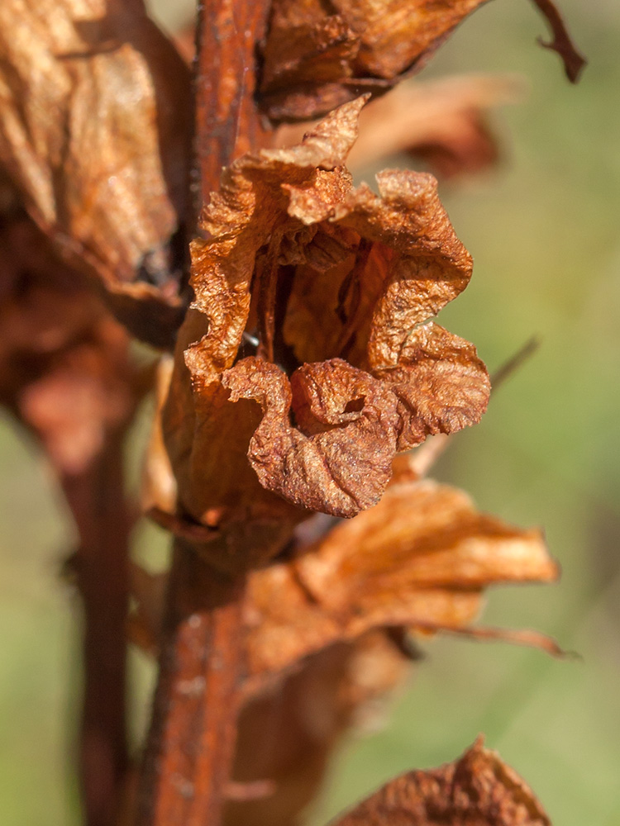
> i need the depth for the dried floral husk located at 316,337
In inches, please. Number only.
2.5
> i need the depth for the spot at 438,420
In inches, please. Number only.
2.3
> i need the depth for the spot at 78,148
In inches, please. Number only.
2.9
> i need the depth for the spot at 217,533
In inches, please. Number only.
2.7
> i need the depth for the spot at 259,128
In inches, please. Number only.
2.7
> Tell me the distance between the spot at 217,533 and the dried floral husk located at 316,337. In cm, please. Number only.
1.0
